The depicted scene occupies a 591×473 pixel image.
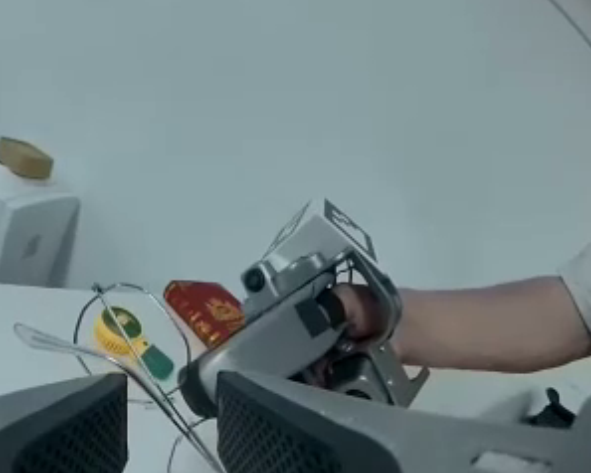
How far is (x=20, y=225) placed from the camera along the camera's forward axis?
0.460 meters

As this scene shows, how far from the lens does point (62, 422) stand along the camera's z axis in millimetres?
54

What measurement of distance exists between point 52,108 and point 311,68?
0.739 metres

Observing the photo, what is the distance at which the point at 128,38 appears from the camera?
0.634 m

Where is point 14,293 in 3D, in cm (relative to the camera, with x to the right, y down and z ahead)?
(-43.1, 10.1, 33.4)

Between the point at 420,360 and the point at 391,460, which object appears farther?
the point at 420,360

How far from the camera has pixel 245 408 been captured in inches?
3.66

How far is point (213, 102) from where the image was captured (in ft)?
2.371

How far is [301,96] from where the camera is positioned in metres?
0.765

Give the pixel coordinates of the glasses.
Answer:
[188, 446]

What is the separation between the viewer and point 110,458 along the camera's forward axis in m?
0.078

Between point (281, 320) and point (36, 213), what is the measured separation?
2.204 feet

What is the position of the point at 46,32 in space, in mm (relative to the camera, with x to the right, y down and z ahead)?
(-675, -623, 565)

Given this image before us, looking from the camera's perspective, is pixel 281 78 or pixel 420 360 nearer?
pixel 420 360

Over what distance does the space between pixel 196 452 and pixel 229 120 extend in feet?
2.351

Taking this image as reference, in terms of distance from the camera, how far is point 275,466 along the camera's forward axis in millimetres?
82

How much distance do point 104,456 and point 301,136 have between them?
0.790 meters

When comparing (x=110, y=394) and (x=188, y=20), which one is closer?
(x=110, y=394)
